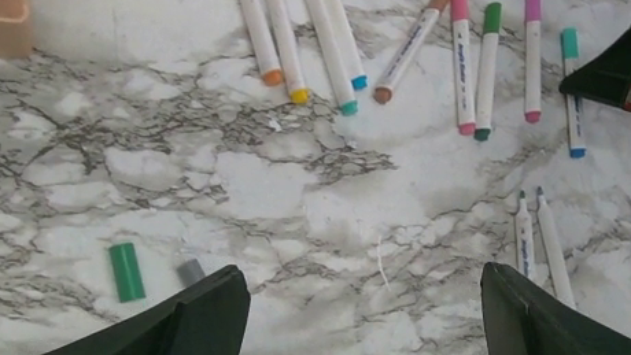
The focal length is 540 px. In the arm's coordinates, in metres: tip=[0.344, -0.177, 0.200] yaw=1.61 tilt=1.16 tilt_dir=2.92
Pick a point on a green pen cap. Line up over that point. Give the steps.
Green pen cap: at (495, 10)
Going straight down, the gripper lands at: (209, 301)
Gap right in the picture ≈ 0.215 m
Gap up in the picture ≈ 0.242 m
Picture right, in the arm's axes = (cos(yaw), sin(yaw)) = (cos(1.61), sin(1.61)) = (-0.039, 0.999)
Picture up, in the arm's axes = (-sin(yaw), cos(yaw)) = (-0.999, -0.039)
Move = gap right × picture right + gap up × picture up = 0.215 × (-0.039, 0.999) + 0.242 × (-0.999, -0.039) = (-0.250, 0.205) m
Goal = tip + move = (0.344, -0.177) + (-0.250, 0.205) = (0.094, 0.028) m
Distance to move = √((-0.250)² + 0.205²) = 0.323 m
Lined up to begin with (within 0.02 m)? 0.323 ≥ 0.02, so no
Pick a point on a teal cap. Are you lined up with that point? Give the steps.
Teal cap: at (568, 37)
Going straight down, the gripper lands at: (209, 301)
Gap right in the picture ≈ 0.308 m
Gap up in the picture ≈ 0.245 m
Picture right, in the arm's axes = (cos(yaw), sin(yaw)) = (cos(1.61), sin(1.61)) = (-0.039, 0.999)
Picture up, in the arm's axes = (-sin(yaw), cos(yaw)) = (-0.999, -0.039)
Move = gap right × picture right + gap up × picture up = 0.308 × (-0.039, 0.999) + 0.245 × (-0.999, -0.039) = (-0.257, 0.298) m
Goal = tip + move = (0.344, -0.177) + (-0.257, 0.298) = (0.087, 0.121) m
Distance to move = √((-0.257)² + 0.298²) = 0.394 m
Lined up (within 0.02 m)? 0.394 ≥ 0.02, so no
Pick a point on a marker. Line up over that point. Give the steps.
Marker: at (421, 29)
Going straight down, the gripper lands at: (209, 301)
Gap right in the picture ≈ 0.140 m
Gap up in the picture ≈ 0.203 m
Picture right, in the arm's axes = (cos(yaw), sin(yaw)) = (cos(1.61), sin(1.61)) = (-0.039, 0.999)
Picture up, in the arm's axes = (-sin(yaw), cos(yaw)) = (-0.999, -0.039)
Move = gap right × picture right + gap up × picture up = 0.140 × (-0.039, 0.999) + 0.203 × (-0.999, -0.039) = (-0.208, 0.132) m
Goal = tip + move = (0.344, -0.177) + (-0.208, 0.132) = (0.136, -0.045) m
Distance to move = √((-0.208)² + 0.132²) = 0.246 m
Lined up to begin with (within 0.02 m)? 0.246 ≥ 0.02, so no
